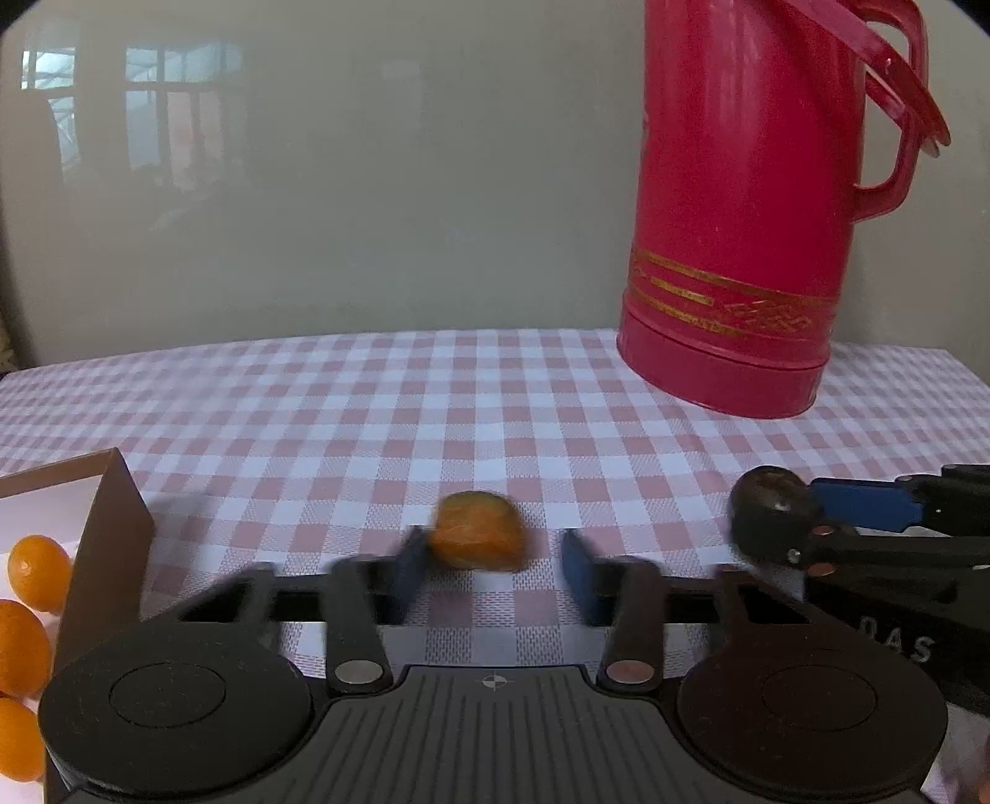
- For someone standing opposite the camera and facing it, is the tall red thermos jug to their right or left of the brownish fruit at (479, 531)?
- left
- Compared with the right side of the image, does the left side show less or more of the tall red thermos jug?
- less
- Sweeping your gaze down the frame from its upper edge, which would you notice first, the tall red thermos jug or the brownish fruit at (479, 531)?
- the tall red thermos jug
